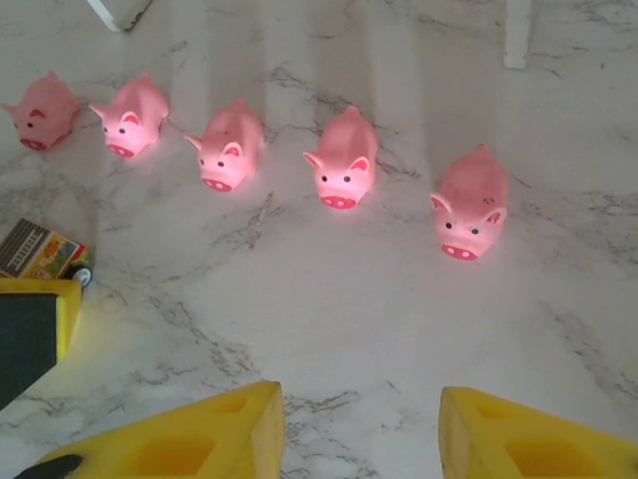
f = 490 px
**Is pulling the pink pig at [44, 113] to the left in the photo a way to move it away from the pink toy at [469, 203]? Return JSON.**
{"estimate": "yes"}

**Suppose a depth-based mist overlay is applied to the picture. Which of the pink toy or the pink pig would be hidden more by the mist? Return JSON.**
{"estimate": "the pink pig"}

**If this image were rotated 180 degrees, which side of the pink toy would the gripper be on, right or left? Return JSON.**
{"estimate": "right"}

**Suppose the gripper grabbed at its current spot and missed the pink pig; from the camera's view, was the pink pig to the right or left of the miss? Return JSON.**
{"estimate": "left"}

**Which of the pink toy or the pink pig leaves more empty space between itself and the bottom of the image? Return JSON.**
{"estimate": "the pink pig"}

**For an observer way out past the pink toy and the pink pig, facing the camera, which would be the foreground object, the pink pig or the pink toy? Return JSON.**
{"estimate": "the pink pig"}

